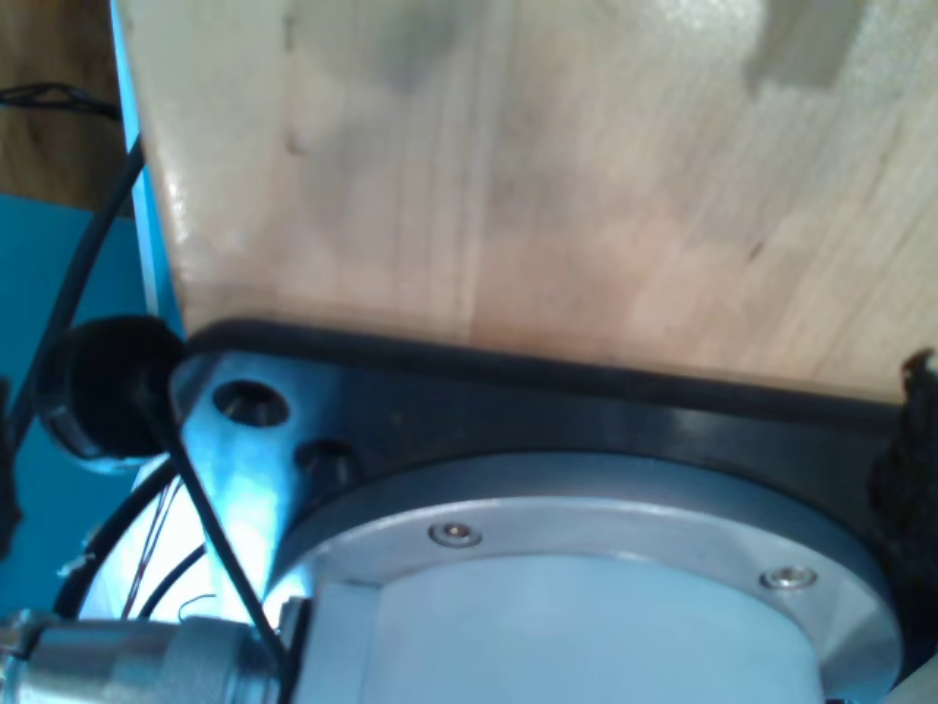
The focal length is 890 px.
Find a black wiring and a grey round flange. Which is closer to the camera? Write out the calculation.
Black wiring: pixel (37, 96), depth ≈ 104.9 cm
Grey round flange: pixel (714, 527), depth ≈ 13.5 cm
Depths: 13.5 < 104.9
Closer: grey round flange
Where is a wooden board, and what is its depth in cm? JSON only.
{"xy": [685, 187], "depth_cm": 11.0}
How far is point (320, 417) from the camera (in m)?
0.141
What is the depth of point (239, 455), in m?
0.151
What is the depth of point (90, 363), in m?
0.127
